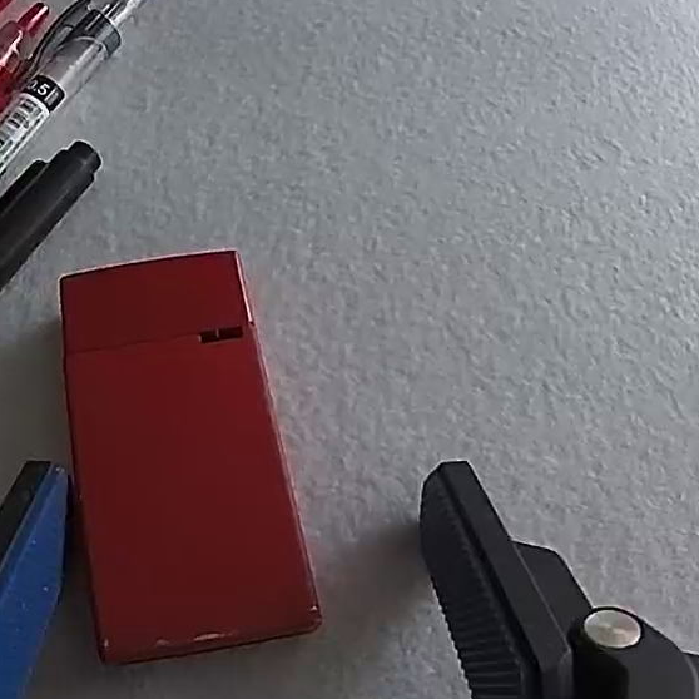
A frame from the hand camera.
Q: Point to the table, then give the depth in cm.
A: (x=489, y=50), 18.7 cm
Q: Point to the flat red case, then give the depth in cm.
A: (x=182, y=451), 12.1 cm
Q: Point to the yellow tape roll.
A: not found
